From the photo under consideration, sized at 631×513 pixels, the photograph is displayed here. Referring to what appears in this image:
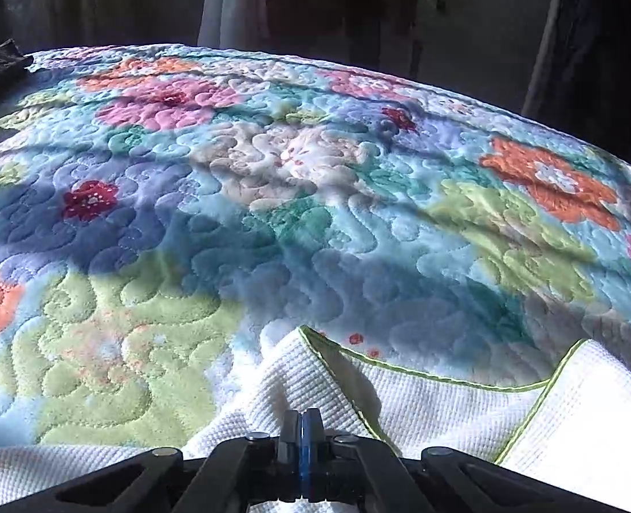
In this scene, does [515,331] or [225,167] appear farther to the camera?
[225,167]

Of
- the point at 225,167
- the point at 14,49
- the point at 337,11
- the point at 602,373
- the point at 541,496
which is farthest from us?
the point at 337,11

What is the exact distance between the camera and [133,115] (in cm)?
39.6

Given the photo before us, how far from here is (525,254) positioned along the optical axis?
0.279 metres

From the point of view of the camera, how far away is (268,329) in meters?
0.206

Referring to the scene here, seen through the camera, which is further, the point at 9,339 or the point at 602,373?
the point at 9,339

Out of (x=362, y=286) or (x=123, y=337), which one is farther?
(x=362, y=286)

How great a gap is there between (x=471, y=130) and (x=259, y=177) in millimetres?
285

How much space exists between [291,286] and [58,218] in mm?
173

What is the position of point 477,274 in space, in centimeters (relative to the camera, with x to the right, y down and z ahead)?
(10.1, 0.9, 25.4)

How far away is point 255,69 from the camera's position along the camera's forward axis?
54.7 centimetres

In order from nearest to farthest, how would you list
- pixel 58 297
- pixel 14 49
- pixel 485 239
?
1. pixel 58 297
2. pixel 485 239
3. pixel 14 49

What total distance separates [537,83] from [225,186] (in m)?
0.831

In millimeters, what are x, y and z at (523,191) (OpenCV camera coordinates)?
(192, -66, 362)

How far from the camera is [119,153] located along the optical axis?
1.091ft

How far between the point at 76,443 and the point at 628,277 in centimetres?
38.6

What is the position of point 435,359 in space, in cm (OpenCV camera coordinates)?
(5.9, 4.9, 20.1)

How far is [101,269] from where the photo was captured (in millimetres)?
224

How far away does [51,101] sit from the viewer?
1.527 ft

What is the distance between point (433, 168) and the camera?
372 millimetres

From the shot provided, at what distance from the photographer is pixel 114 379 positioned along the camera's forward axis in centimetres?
17.3

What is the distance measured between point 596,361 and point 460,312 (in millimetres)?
93

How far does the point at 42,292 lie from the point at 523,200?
372 mm
